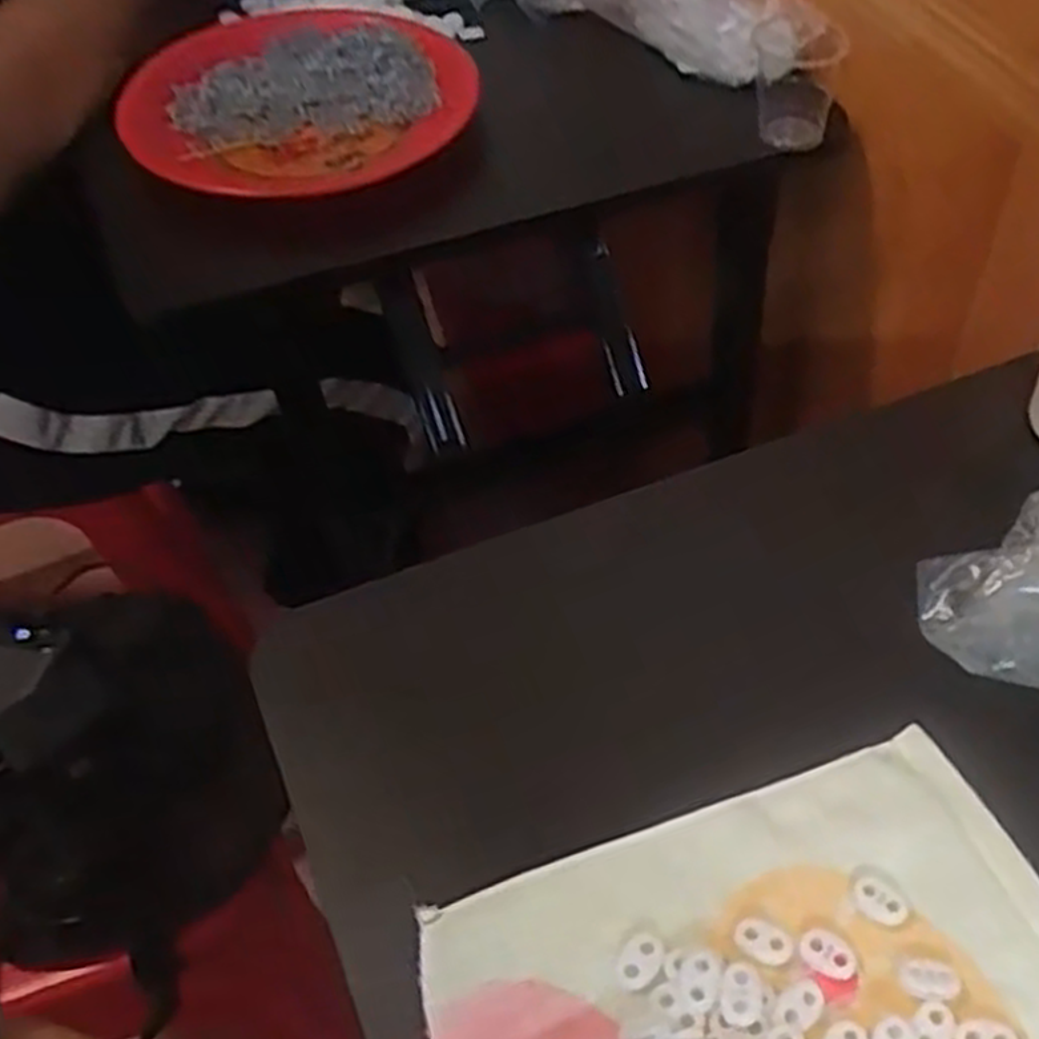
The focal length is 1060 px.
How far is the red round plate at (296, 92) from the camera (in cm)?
73.6
